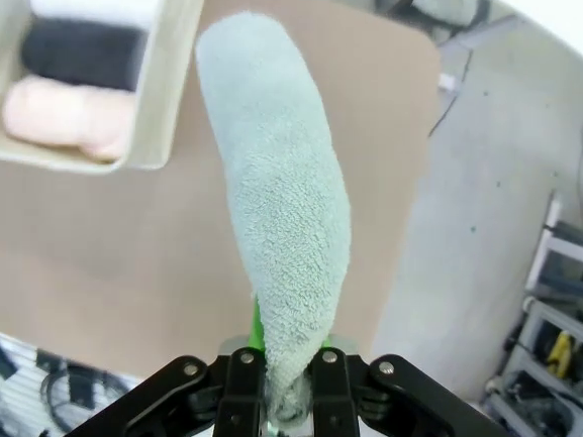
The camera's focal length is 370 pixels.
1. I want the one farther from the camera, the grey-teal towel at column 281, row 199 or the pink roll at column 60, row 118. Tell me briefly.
The pink roll sits farther back.
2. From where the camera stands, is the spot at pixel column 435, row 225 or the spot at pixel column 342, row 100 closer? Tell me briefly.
The spot at pixel column 342, row 100 is closer to the camera.
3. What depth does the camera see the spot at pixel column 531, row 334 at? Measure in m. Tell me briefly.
It's 1.497 m away.
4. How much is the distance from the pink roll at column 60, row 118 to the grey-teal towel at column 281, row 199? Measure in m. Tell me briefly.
About 0.356 m apart.
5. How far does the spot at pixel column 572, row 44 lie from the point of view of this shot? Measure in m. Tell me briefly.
Its depth is about 0.508 m.
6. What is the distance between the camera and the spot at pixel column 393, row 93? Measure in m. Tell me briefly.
Approximately 0.465 m.
